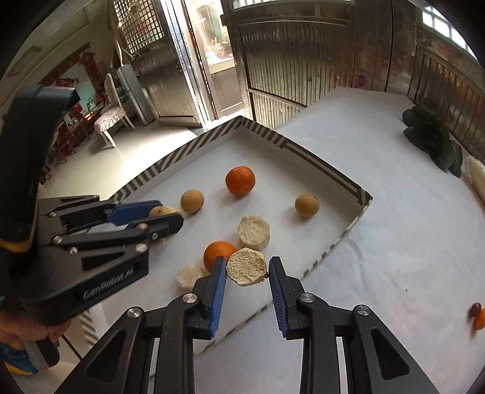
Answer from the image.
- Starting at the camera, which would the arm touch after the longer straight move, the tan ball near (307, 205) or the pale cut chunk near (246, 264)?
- The tan ball.
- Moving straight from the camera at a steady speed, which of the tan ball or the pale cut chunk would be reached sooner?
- The pale cut chunk.
